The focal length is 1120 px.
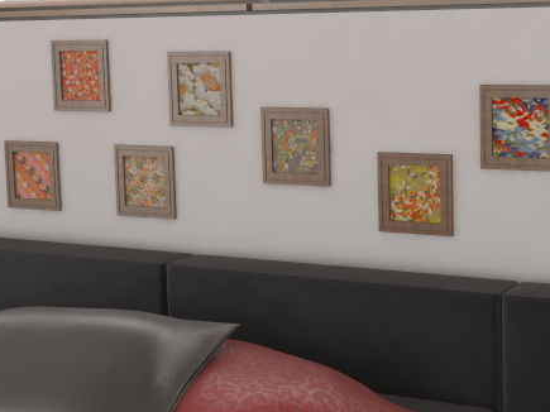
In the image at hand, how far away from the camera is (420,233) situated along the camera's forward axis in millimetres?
2744

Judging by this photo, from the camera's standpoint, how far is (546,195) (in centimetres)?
256

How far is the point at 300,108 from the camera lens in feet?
9.43

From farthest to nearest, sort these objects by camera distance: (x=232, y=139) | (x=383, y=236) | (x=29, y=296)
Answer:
(x=29, y=296) > (x=232, y=139) > (x=383, y=236)

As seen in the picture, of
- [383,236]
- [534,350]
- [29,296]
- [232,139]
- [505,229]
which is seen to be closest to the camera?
[534,350]

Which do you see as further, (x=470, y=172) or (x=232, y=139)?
(x=232, y=139)

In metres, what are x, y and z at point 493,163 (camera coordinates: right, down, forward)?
(0.52, -0.10, 2.61)

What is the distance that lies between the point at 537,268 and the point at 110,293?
115cm

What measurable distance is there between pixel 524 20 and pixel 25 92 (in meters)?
1.55

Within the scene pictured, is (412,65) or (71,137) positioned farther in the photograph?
(71,137)

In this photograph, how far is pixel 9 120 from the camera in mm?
3424

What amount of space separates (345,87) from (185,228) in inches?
25.3

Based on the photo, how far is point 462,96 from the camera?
8.66 feet

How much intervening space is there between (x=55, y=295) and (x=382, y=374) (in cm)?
100

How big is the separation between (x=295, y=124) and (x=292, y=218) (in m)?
0.25

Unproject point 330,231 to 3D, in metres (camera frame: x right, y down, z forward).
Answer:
(0.14, 0.07, 2.89)

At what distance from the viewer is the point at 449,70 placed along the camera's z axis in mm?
2649

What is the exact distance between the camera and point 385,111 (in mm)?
2756

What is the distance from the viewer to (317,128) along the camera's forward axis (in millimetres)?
2854

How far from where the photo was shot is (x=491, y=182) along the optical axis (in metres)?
2.63

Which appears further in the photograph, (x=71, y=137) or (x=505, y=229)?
(x=71, y=137)

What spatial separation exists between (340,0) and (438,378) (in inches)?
44.6

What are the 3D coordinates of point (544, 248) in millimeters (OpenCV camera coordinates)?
(630, 101, 2586)
